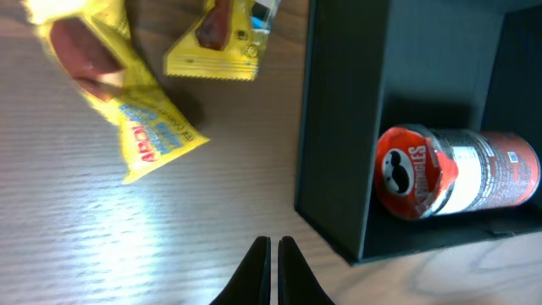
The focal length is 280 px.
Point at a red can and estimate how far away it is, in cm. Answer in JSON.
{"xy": [449, 170], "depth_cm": 17.6}
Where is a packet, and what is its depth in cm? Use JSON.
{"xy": [81, 30], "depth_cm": 13.1}
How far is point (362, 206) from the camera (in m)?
0.153
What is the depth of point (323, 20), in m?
0.190
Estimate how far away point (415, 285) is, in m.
0.290
